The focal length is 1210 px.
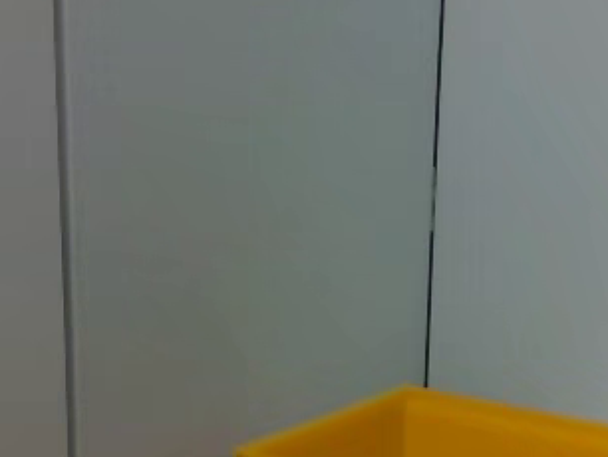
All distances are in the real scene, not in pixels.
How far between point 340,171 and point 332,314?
88 millimetres

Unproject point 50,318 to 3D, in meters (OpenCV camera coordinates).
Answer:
(-0.109, 0.039, 0.513)

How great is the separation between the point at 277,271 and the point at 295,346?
0.052m

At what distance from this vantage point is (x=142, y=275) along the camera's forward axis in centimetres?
56.5

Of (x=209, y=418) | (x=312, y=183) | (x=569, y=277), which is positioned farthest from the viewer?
(x=569, y=277)

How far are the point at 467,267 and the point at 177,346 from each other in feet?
1.089

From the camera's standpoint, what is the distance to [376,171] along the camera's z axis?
31.06 inches

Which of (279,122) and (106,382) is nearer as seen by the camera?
(106,382)

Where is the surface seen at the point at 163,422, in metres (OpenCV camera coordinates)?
(-0.069, 0.096, 0.589)

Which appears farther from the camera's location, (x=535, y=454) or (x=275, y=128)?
(x=275, y=128)

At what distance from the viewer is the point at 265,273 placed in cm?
66.6

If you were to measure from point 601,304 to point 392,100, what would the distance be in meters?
0.198

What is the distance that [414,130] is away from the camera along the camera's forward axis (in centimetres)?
83.5

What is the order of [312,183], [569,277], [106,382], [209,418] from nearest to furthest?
[106,382], [209,418], [312,183], [569,277]

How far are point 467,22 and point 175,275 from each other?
0.354 meters

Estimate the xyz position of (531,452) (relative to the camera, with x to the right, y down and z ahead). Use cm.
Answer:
(10.8, 10.6, 57.6)

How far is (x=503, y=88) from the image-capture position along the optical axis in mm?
844

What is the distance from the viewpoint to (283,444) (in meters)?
0.531

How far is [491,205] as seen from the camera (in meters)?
0.858

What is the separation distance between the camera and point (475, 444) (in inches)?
23.36

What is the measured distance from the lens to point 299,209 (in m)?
0.697

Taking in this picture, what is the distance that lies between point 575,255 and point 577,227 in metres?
0.019

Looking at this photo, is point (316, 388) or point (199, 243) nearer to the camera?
point (199, 243)
